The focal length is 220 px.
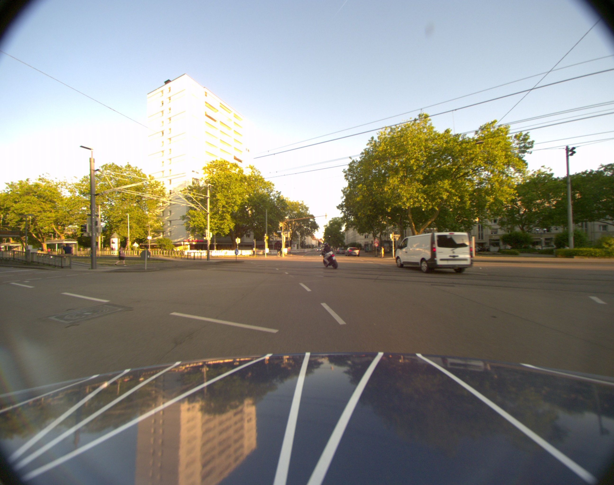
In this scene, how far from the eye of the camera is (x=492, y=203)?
2666 cm

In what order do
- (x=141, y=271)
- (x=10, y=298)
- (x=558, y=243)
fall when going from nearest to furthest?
(x=10, y=298)
(x=141, y=271)
(x=558, y=243)

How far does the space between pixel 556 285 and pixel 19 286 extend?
2220 centimetres

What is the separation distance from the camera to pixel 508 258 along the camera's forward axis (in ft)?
77.6

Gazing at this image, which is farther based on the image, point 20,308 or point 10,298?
point 10,298

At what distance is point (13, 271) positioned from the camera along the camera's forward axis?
16800 millimetres

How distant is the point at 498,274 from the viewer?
10.9 m

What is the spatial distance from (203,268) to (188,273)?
234cm

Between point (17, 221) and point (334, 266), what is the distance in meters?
90.3

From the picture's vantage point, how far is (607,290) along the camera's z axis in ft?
22.4

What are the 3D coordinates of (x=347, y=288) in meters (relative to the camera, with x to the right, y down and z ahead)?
(1.46, 1.59, 7.96)

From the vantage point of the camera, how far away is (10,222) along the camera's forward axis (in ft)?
184

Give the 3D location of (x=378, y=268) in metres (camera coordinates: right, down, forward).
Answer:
(4.69, 1.57, 14.44)

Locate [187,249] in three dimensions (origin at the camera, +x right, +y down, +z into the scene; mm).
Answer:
(-27530, 908, 49112)

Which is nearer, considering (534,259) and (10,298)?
(10,298)

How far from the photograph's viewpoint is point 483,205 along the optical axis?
27.5 meters

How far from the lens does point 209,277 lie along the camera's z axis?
454 inches

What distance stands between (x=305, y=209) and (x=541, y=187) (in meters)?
56.6

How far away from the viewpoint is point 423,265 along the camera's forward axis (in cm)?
1065

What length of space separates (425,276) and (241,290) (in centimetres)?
834

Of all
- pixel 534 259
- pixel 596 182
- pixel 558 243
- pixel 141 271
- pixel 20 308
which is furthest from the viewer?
pixel 596 182

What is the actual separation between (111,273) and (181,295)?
9822 millimetres

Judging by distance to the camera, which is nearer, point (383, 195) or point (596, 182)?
point (383, 195)
